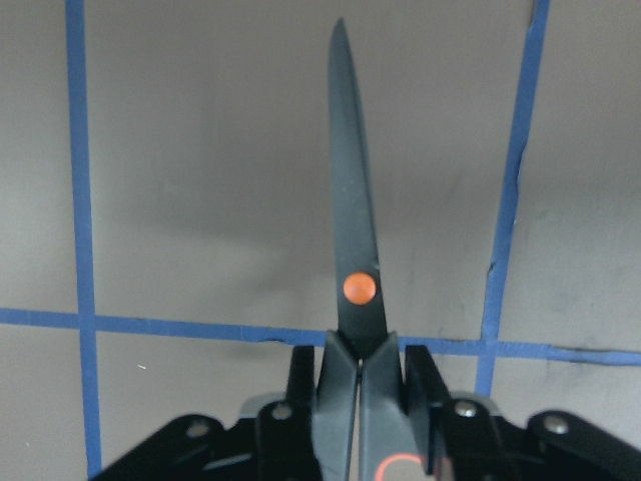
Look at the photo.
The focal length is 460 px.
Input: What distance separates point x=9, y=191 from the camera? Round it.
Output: 0.28 m
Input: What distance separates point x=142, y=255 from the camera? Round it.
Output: 0.28 m
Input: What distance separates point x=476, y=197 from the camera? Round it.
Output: 0.27 m
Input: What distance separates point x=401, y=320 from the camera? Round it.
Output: 0.29 m
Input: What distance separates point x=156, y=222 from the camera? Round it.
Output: 0.28 m
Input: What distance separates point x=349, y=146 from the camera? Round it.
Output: 0.14 m
